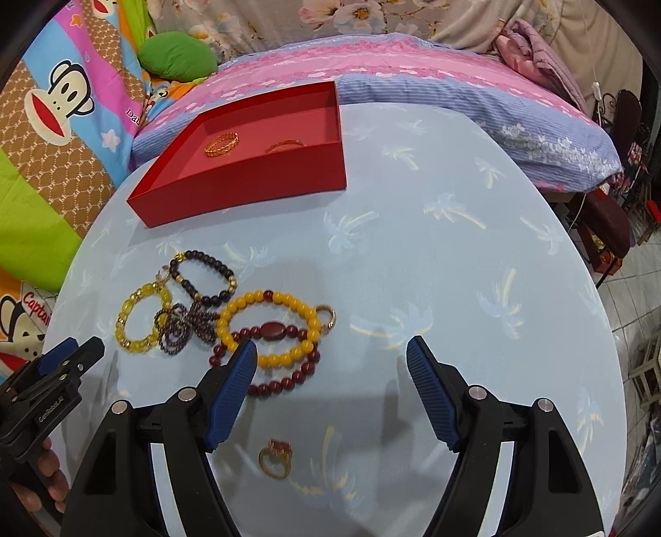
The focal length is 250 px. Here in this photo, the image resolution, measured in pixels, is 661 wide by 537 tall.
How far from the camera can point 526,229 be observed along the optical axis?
177 mm

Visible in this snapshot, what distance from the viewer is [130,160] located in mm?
413

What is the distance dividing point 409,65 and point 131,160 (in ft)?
2.280

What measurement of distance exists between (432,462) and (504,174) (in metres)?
0.280

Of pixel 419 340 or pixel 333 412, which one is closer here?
pixel 419 340

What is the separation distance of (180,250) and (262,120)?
0.915ft

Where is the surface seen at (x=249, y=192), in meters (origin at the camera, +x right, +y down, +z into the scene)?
(-0.076, -0.080, 0.221)

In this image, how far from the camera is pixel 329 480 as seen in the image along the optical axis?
0.353 feet

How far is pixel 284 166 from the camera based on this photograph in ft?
0.655

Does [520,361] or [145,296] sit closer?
[520,361]

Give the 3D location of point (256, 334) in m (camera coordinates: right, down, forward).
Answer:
(-0.048, 0.037, 0.158)

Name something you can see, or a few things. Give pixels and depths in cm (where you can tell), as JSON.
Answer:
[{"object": "dark red bead bracelet", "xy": [285, 382]}, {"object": "thin gold band", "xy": [287, 146]}, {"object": "red tray", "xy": [248, 186], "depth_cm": 21.5}, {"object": "yellow bead bracelet", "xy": [142, 320]}, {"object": "tangled purple bead strand", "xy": [186, 326]}, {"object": "black bead bracelet", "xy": [206, 277]}]

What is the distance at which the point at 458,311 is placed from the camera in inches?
5.91

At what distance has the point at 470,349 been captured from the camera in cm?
13.6

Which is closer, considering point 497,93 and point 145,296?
point 145,296

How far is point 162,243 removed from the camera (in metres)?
0.227

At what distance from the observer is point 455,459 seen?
0.103 m

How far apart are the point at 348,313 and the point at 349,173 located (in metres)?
0.148
